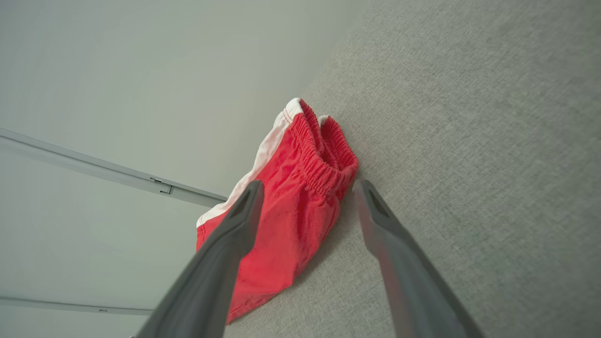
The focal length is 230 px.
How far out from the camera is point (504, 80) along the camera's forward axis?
0.410ft

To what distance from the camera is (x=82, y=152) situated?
24.16 inches

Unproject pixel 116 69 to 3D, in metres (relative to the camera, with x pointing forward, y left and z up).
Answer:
(0.512, 0.419, 0.225)

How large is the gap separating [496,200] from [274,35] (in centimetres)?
55.6

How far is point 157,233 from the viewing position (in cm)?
85.6

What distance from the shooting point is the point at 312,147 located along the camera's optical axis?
0.505ft

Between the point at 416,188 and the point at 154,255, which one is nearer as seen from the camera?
the point at 416,188

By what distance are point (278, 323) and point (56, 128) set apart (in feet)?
2.43

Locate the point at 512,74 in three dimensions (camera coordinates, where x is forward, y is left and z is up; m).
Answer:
(0.122, -0.117, 0.052)

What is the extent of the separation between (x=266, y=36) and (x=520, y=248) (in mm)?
579

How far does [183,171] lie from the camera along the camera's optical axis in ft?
2.38

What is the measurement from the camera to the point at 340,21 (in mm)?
538

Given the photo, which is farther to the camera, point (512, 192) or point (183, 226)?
point (183, 226)

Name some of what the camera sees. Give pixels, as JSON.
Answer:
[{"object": "waistband", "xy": [324, 159]}]

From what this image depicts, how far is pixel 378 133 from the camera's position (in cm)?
18.3

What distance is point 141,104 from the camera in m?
0.57

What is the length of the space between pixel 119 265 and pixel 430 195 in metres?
1.20
